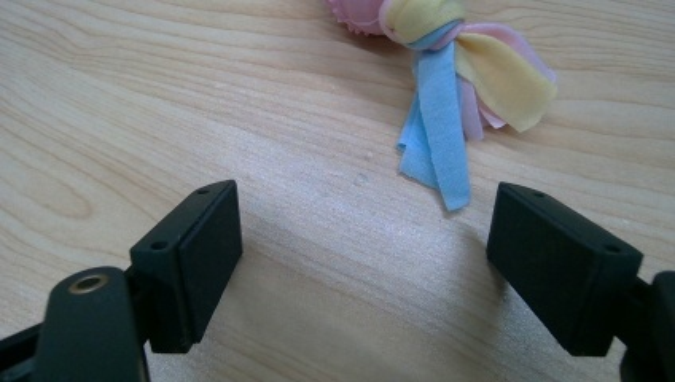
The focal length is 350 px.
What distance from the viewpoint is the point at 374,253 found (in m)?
0.10

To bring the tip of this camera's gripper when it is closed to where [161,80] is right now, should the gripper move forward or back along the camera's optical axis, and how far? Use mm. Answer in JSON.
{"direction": "forward", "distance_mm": 20}

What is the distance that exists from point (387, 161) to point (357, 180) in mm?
13

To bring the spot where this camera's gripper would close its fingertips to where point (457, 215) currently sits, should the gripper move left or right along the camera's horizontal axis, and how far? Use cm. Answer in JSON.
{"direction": "right", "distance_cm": 2.9}

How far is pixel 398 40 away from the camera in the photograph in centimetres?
11.0

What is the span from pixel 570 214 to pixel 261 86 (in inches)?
4.22

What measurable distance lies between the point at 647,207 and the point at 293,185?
112 mm

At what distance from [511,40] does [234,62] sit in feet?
0.33

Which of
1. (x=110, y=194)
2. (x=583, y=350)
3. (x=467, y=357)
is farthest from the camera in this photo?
(x=110, y=194)

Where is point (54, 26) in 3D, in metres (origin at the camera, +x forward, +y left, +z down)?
(0.148, 0.121, -0.071)

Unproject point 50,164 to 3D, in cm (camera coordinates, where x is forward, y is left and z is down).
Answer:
(11.5, 9.6, -0.9)

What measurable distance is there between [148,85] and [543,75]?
0.459ft

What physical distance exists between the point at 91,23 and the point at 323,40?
0.10 metres

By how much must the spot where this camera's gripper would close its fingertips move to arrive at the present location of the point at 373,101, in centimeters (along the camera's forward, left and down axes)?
(1.5, -0.5, -4.2)

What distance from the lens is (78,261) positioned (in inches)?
3.92

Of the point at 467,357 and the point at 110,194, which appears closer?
the point at 467,357

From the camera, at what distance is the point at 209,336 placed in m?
0.09

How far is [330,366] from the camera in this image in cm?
8.7

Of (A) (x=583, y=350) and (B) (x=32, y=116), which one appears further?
(B) (x=32, y=116)

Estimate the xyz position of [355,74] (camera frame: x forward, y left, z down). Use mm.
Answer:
(134, -8, -46)

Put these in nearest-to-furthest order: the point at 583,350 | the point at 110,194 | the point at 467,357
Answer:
the point at 583,350, the point at 467,357, the point at 110,194

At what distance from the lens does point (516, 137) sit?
4.75 inches

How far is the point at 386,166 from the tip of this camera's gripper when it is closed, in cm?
1.9

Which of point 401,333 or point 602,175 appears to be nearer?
point 401,333

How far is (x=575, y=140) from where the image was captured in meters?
0.12

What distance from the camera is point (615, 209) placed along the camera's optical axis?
0.11 metres

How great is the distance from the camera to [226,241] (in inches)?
3.18
